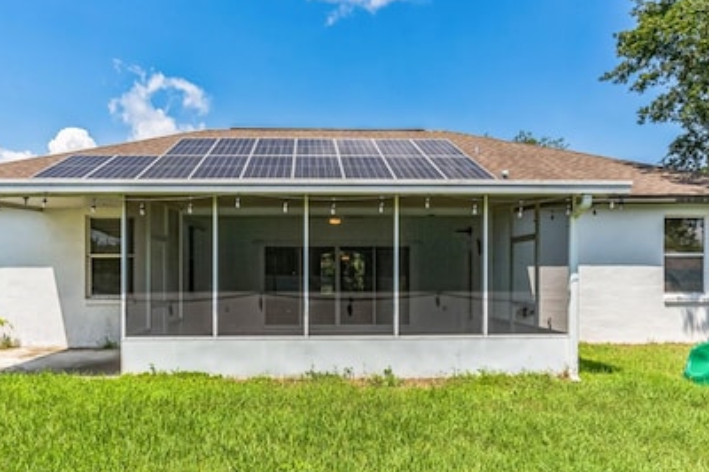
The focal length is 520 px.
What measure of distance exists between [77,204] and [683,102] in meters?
15.3

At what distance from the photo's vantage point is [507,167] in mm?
12284

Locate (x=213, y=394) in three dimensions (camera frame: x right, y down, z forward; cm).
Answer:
(-178, 200, 626)

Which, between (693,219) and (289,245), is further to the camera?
(693,219)

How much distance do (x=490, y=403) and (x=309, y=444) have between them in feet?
8.40

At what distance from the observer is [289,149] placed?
383 inches

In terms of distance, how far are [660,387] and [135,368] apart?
7.30 metres

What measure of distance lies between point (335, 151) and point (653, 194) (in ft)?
21.6

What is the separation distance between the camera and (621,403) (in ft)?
20.3

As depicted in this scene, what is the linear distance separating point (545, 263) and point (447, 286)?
5.29 feet

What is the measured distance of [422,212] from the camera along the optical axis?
8.24 m

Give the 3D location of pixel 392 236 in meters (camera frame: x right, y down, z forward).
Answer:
(0.57, 0.04, 8.14)

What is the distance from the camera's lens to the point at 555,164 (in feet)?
43.2

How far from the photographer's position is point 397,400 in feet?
20.4

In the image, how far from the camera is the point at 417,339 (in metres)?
7.90

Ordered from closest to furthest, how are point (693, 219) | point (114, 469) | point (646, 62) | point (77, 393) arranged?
point (114, 469) < point (77, 393) < point (693, 219) < point (646, 62)

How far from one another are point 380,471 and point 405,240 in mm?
4538

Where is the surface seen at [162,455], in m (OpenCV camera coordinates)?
(-1.65, 1.88, 4.20)

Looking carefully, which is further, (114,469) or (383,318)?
(383,318)

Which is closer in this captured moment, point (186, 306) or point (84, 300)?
point (186, 306)

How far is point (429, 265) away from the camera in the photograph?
8.13 m

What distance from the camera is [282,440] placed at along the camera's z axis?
4644mm

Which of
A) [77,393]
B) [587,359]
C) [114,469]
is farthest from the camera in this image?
[587,359]
